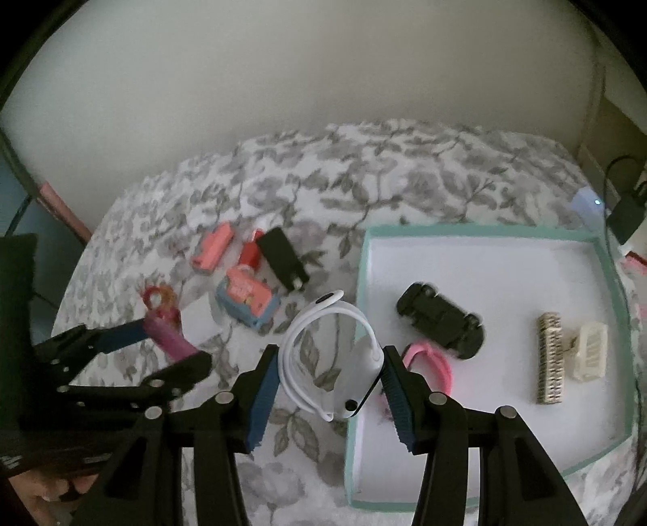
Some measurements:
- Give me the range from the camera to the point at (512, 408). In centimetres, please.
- 6.3 cm from the camera.
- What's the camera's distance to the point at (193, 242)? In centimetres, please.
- Somewhere near 32.4 cm.
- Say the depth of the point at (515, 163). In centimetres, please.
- Roughly 26.0 cm from the viewpoint.
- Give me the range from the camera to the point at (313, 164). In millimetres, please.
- It's roughly 340 mm from the lens.
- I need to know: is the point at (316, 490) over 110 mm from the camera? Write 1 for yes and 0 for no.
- 1
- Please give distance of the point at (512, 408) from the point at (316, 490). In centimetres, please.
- Roughly 16.7 cm.
